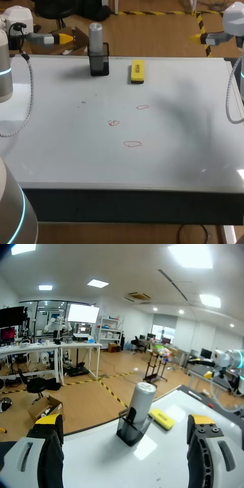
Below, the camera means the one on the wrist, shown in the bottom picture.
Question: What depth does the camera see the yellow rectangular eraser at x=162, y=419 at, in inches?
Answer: 14.0 inches or so.

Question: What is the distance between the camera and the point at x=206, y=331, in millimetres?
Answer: It's roughly 3565 millimetres from the lens.

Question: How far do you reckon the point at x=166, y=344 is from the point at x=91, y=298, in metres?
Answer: 4.565 metres or so.

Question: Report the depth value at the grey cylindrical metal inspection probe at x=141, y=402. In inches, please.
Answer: It's 8.7 inches away.

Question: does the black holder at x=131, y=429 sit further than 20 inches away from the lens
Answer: No.

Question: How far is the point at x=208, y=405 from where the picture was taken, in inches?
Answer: Estimated at 19.8 inches.

